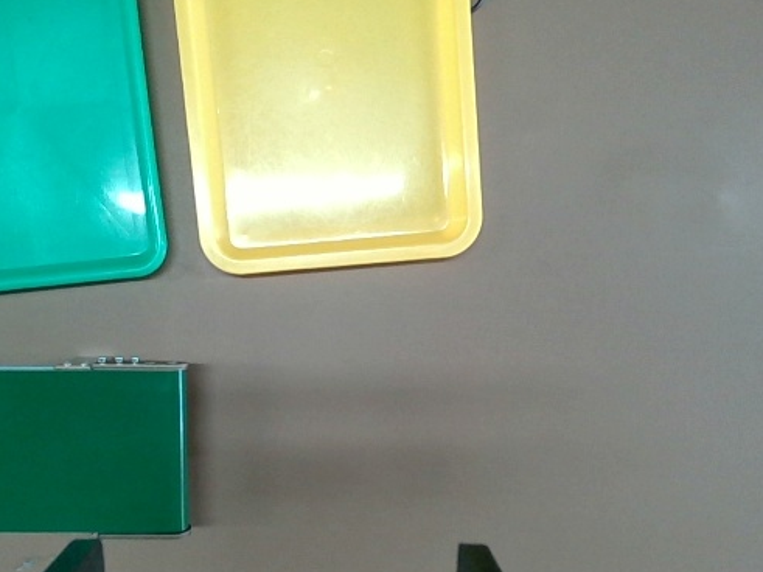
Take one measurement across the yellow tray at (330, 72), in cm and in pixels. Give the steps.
Actual span ≈ 26.4 cm
Edges: (188, 120), (475, 103)
Span in the image = √((475 − 188)² + (120 − 103)²) = 288 px
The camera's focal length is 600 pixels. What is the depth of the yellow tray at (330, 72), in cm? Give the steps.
Distance = focal length × actual span ÷ span in the image = 600 × 26.4 ÷ 288 = 55.0 cm
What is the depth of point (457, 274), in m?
0.593
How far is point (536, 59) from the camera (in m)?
0.572
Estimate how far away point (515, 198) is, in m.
0.586
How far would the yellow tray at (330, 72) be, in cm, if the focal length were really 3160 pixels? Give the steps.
Distance = focal length × actual span ÷ span in the image = 3160 × 26.4 ÷ 288 = 289.7 cm
